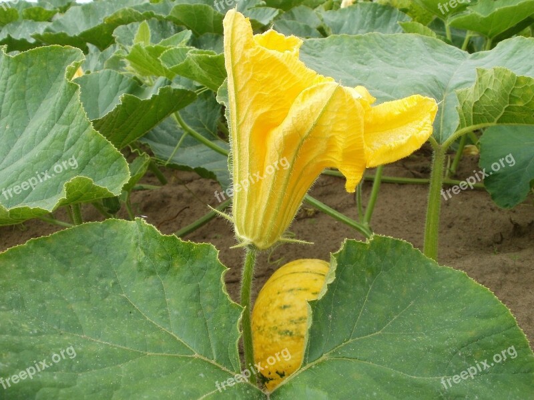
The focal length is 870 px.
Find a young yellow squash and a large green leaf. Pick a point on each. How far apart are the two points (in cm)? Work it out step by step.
Young yellow squash: at (285, 317), depth ≈ 66.2 cm
Large green leaf: at (128, 104), depth ≈ 73.0 cm
Gap across the image ≈ 21.5 cm
Depth gap = 73.0 − 66.2 = 6.8 cm
Total distance = √(gap across the image² + depth gap²) = √(21.5² + 6.8²) = 22.5 cm
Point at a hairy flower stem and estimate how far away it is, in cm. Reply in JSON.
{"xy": [247, 307], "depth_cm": 59.4}
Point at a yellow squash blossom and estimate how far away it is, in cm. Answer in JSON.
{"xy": [302, 130], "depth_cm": 51.8}
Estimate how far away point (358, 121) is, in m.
0.511
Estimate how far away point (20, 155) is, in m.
0.633
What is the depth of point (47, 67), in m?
0.661
